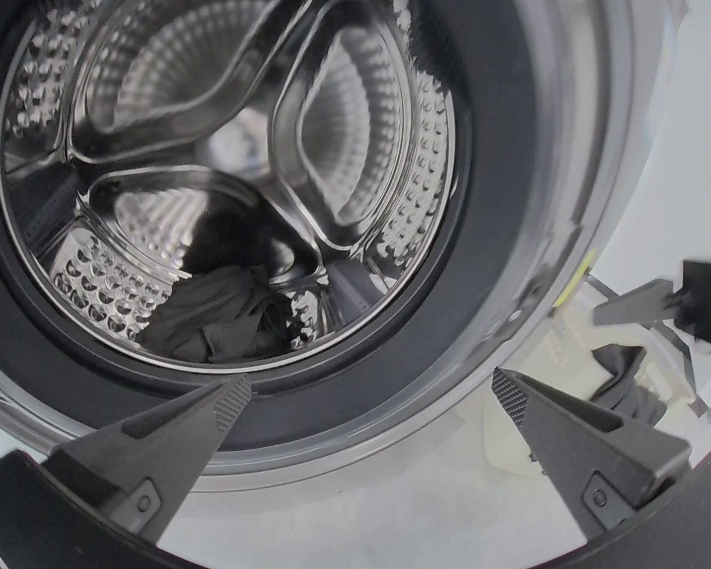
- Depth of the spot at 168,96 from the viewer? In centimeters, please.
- 21 centimeters
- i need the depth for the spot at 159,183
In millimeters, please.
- 287 millimeters
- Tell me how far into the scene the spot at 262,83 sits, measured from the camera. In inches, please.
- 9 inches
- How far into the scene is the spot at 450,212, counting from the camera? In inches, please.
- 7 inches
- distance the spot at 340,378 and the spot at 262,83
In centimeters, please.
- 33 centimeters
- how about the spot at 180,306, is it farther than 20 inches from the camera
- No
